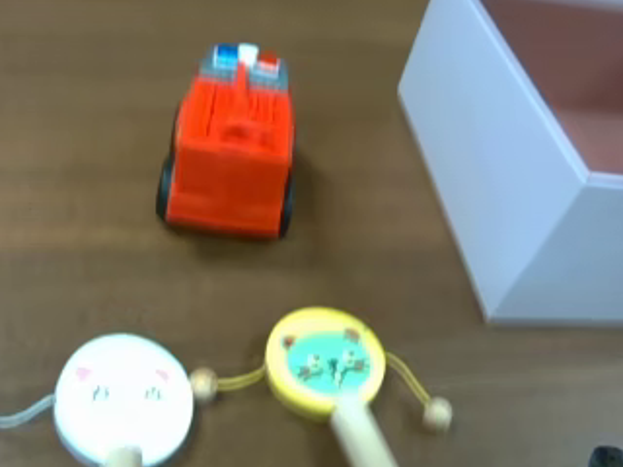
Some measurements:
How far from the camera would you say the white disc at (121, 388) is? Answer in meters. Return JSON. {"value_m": 0.227}
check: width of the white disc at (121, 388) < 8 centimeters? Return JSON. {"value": true}
